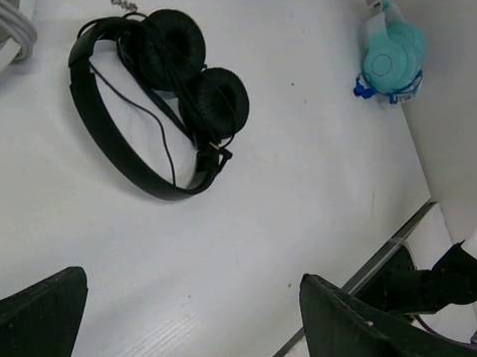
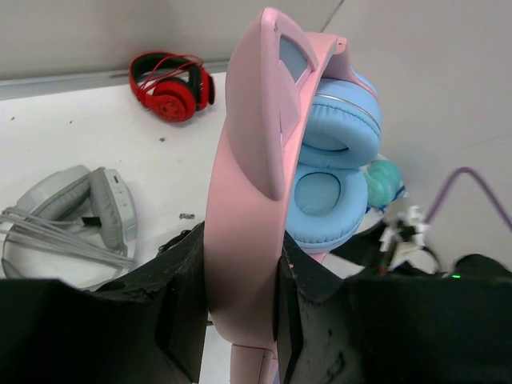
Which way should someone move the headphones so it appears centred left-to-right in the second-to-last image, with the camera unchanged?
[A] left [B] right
B
